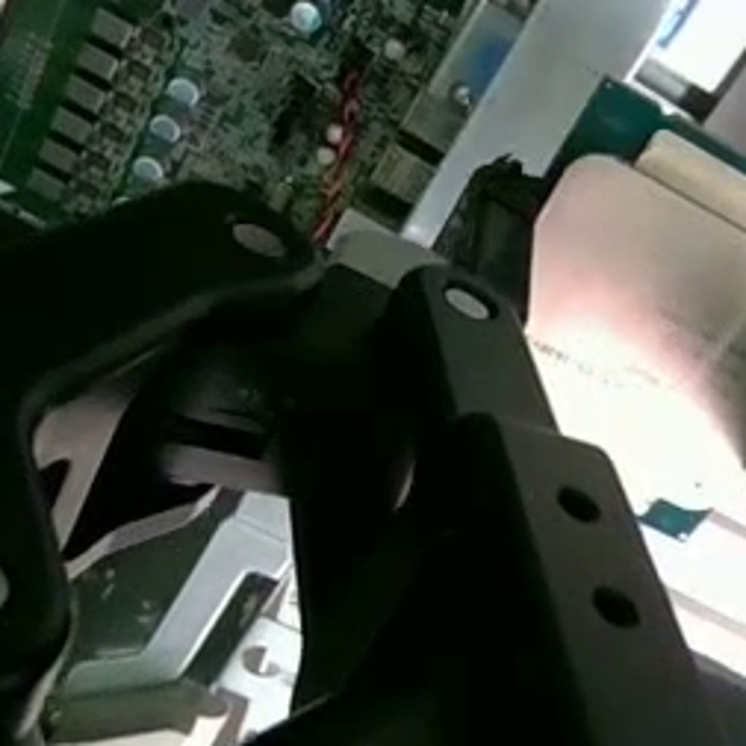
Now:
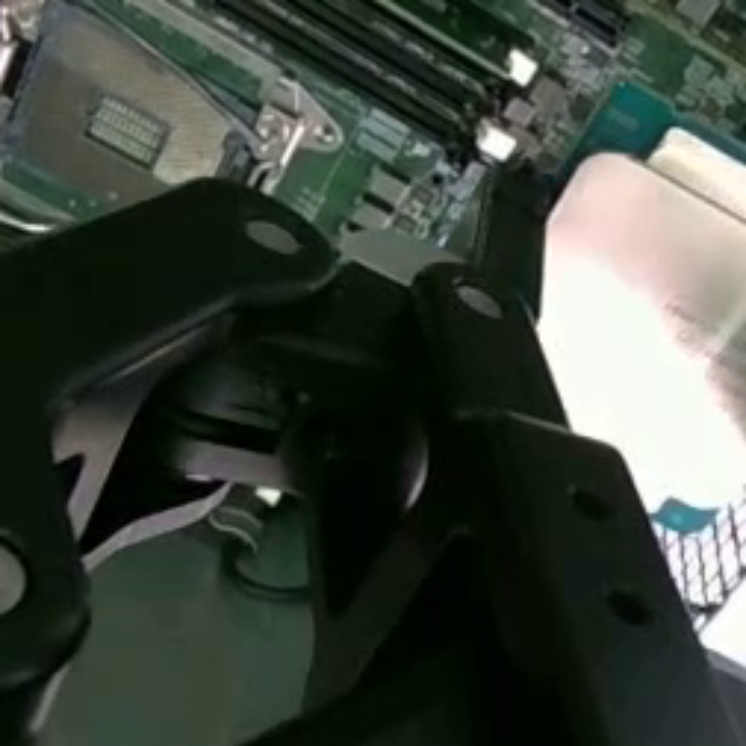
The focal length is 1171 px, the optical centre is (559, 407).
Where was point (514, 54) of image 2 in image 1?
out of view
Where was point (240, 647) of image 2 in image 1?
out of view
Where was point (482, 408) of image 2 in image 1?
on the gripper
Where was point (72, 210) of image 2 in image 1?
out of view
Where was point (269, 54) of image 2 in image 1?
out of view
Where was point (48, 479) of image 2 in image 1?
on the gripper
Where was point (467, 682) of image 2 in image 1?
on the gripper
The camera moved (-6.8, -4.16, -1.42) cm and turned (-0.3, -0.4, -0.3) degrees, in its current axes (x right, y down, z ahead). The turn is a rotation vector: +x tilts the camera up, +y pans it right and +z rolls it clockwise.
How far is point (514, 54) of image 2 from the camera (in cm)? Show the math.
Match in image 1: out of view, so can't triangulate
Depth by eye ≈ 28.5 cm
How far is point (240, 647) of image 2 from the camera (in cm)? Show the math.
Match in image 1: out of view, so can't triangulate
Depth by eye ≈ 32.6 cm
